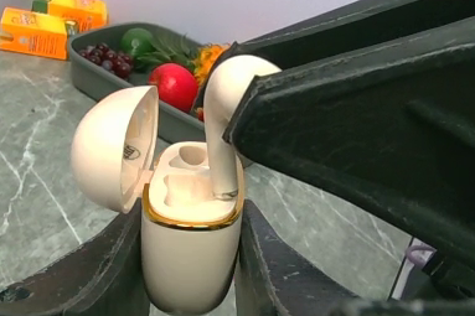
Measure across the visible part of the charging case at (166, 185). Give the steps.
Physical size ≈ 5.2 cm
Endpoints: (109, 94), (229, 284)
Apparent size = √((229 - 109)² + (284 - 94)²) = 225 px
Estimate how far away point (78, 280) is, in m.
0.08
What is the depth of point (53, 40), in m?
0.78
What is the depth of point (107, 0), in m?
0.97
